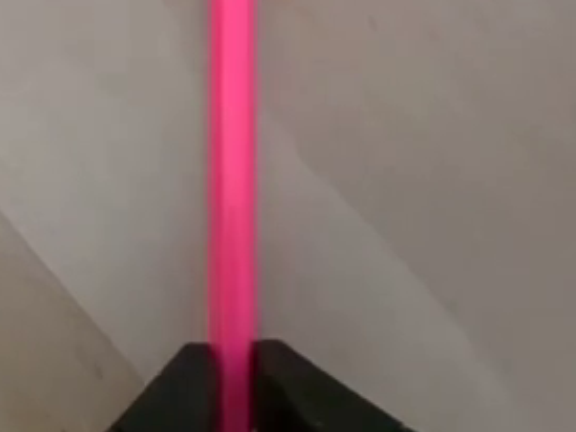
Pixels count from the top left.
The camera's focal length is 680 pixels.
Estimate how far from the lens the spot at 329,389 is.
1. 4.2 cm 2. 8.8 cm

2

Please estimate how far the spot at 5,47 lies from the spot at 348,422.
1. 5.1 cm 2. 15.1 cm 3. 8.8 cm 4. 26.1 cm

3

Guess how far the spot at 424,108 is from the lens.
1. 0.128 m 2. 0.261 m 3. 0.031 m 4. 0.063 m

1

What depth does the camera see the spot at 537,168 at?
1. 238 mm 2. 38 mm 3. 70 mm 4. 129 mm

4

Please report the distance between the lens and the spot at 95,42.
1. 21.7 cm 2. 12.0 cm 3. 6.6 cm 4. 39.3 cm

2

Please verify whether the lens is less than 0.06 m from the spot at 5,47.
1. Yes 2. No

2

